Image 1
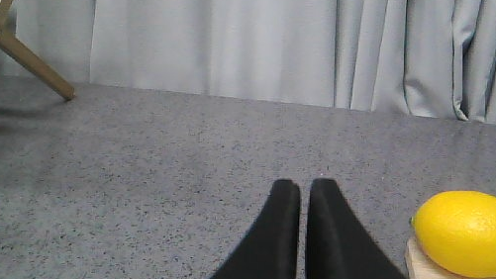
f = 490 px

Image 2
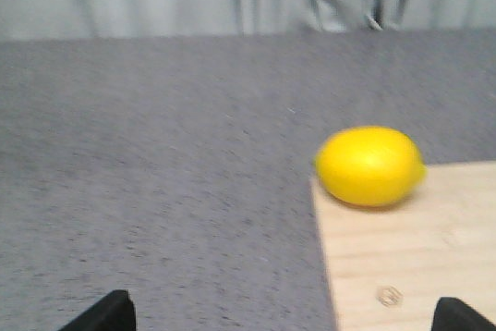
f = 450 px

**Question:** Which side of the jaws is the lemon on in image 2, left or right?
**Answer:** right

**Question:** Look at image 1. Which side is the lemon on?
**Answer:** right

